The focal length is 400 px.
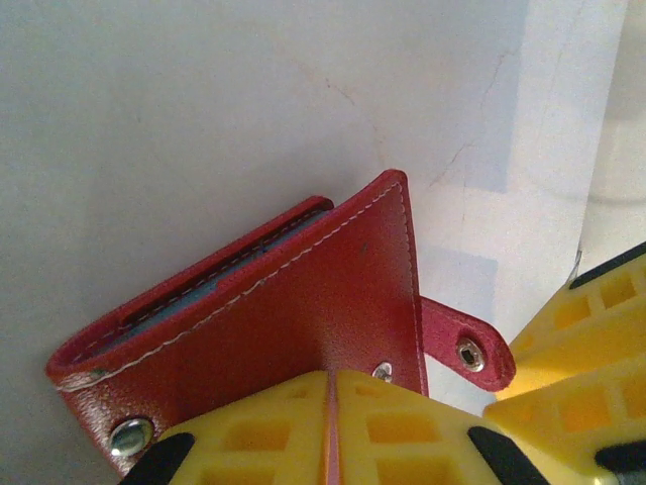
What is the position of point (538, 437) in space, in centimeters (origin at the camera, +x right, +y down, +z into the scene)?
(4.5, 4.1, 8.3)

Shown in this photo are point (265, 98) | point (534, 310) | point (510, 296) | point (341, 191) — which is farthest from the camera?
point (534, 310)

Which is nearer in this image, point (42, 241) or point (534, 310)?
point (42, 241)

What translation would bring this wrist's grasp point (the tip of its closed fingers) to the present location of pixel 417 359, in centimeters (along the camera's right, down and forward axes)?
(2.8, 0.2, 3.0)

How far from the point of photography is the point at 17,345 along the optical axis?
2.25 inches

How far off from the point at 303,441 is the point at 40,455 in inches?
1.66

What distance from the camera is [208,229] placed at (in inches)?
3.09

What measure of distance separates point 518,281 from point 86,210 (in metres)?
0.307

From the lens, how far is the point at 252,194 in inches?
3.37

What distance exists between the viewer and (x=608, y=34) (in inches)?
15.63

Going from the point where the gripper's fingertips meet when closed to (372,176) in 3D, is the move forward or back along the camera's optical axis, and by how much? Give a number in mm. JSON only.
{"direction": "forward", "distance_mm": 27}

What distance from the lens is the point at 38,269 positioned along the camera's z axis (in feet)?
0.188

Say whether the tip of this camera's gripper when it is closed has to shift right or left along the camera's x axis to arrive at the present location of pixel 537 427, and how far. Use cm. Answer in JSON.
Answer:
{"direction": "right", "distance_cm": 4.5}

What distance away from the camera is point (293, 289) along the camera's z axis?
8.0 cm

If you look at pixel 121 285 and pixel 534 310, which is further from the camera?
pixel 534 310

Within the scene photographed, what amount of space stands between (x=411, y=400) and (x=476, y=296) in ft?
0.556

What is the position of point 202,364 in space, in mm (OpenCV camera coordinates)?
(-21, 21, 68)

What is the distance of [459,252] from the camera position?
0.191m

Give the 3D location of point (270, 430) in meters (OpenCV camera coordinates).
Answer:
(-0.009, 0.033, 0.070)

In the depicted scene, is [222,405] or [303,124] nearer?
[222,405]

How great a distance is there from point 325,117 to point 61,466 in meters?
0.088

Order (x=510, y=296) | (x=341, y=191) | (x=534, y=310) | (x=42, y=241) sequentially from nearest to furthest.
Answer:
1. (x=42, y=241)
2. (x=341, y=191)
3. (x=510, y=296)
4. (x=534, y=310)

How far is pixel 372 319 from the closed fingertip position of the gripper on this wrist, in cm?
2.0

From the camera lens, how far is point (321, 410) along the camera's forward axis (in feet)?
0.233

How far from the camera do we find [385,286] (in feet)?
0.336

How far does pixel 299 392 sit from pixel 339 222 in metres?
0.036
